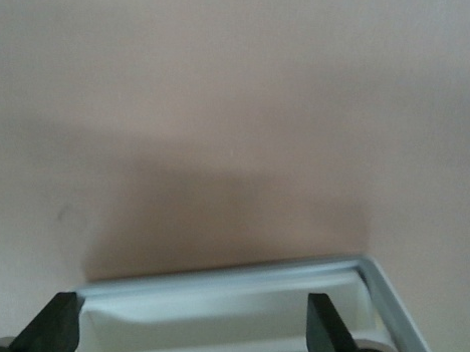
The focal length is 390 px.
Q: Left of the end effector or right of it, where's the open drawer at (224, 320)?
A: Right.
Q: To have my jaws aim straight at the open drawer at (224, 320), which way in my camera view: up or down?
A: Down.
Q: What distance along the pointing axis separates the jaws from the open drawer at (224, 320)? (in m) Roughly is fine.
A: About 0.19 m.
